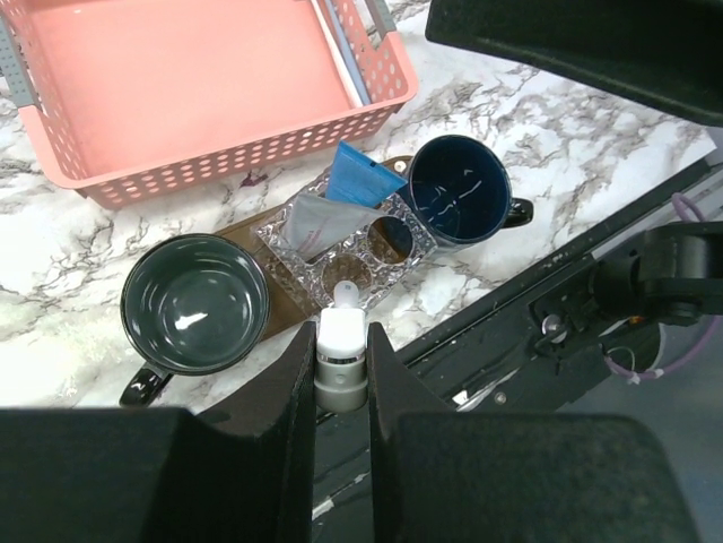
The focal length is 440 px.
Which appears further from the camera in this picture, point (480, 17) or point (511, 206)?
point (511, 206)

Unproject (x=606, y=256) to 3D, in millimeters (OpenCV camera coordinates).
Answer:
(283, -24, 517)

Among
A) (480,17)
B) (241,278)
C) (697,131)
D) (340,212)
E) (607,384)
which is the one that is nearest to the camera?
(480,17)

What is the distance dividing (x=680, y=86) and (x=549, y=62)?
0.032m

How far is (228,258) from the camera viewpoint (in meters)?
0.318

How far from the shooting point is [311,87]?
444mm

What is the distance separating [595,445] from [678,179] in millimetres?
682

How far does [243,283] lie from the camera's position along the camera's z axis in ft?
1.172

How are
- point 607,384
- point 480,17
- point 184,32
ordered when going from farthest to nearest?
point 607,384
point 184,32
point 480,17

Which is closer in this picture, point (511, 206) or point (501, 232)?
point (511, 206)

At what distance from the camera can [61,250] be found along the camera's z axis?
0.364m

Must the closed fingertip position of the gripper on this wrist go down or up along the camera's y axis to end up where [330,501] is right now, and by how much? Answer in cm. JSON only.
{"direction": "down", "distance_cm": 3.7}

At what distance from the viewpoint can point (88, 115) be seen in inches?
15.13

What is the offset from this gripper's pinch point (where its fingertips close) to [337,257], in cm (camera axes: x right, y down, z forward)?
(-1.3, -3.3, 16.8)

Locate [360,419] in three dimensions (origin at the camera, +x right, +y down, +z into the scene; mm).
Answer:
(-1, 23, 73)

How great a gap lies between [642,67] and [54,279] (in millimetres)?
413

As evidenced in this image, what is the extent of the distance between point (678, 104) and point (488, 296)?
14.49 inches

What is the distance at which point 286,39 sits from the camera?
445mm

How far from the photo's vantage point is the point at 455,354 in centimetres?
44.8

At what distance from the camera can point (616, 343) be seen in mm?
501

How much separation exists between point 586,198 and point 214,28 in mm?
448

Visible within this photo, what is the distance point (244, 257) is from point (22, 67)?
20.6 cm

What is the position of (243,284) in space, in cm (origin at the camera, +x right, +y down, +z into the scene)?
(-9.9, 0.6, 35.9)

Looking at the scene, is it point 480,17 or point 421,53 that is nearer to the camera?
point 480,17

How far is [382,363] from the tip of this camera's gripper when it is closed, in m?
0.045

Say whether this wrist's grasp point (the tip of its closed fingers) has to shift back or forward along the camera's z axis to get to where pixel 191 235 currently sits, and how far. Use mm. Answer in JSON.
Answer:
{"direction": "forward", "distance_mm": 135}

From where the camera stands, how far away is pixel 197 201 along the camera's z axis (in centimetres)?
40.0
